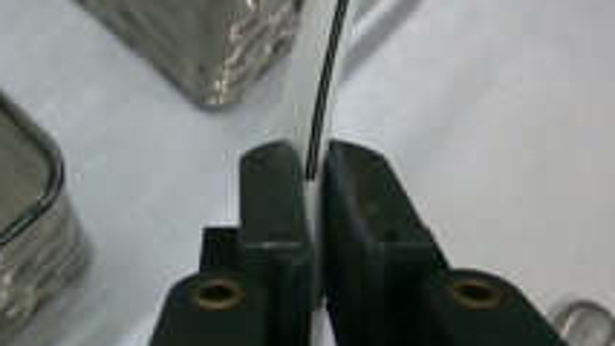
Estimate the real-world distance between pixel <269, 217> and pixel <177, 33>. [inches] 4.7in.
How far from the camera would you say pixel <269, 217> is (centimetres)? 8.2cm.
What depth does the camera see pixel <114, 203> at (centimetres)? 20.1cm.
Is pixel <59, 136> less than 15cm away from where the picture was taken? No.
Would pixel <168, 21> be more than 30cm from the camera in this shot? No.
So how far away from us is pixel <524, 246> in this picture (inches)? 8.9in.
